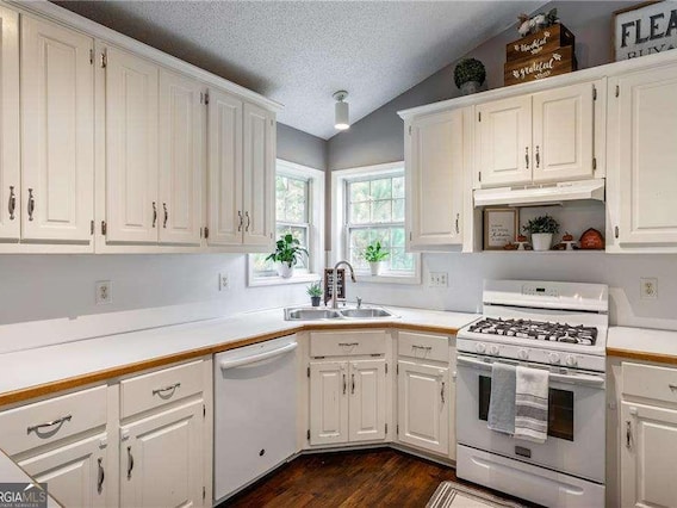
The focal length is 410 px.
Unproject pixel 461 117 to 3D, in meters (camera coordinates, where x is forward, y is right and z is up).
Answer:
(2.77, 0.85, 0.94)

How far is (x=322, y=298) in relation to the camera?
3.50 metres

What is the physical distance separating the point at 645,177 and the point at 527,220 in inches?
30.0

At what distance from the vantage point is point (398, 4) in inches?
96.8

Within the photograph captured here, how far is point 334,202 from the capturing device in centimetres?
385

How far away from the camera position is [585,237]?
2495 mm

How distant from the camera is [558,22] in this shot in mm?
2583

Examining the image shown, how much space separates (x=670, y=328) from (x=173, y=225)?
2.94 m

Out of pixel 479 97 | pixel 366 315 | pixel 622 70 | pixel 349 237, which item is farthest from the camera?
pixel 349 237

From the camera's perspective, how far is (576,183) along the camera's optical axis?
2.36 m

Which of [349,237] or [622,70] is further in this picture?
[349,237]

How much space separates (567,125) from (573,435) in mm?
1742

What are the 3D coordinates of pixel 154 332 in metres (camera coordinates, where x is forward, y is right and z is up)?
(2.41, -1.07, -0.45)

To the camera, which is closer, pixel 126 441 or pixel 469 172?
pixel 126 441

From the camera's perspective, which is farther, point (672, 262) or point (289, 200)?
point (289, 200)

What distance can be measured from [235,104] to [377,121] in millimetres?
1385

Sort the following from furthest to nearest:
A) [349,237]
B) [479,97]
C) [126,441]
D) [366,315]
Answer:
[349,237] → [366,315] → [479,97] → [126,441]

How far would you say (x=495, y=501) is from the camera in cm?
224

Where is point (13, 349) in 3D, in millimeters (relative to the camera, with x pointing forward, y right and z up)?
(1959, -1511, -447)

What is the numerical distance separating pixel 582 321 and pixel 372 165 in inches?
80.0

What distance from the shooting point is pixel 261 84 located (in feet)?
9.65

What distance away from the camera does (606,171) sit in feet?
7.49

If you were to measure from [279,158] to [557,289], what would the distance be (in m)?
2.32
